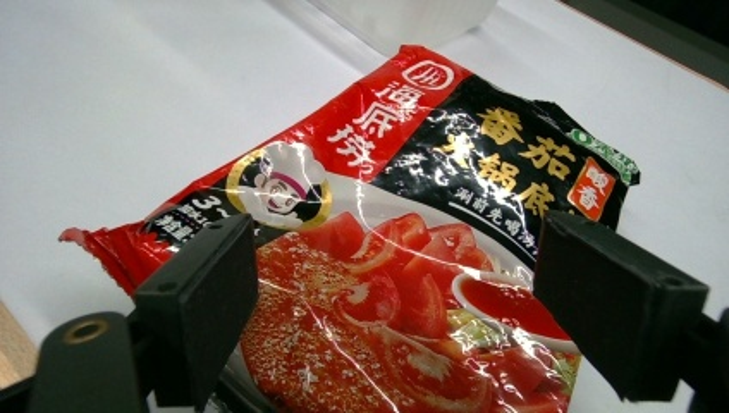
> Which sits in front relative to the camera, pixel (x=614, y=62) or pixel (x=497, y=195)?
Pixel (x=497, y=195).
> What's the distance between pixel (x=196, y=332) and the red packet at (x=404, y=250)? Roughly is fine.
90 mm.
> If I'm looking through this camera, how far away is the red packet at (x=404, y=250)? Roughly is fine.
141 mm.
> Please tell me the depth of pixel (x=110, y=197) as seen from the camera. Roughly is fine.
155 mm.
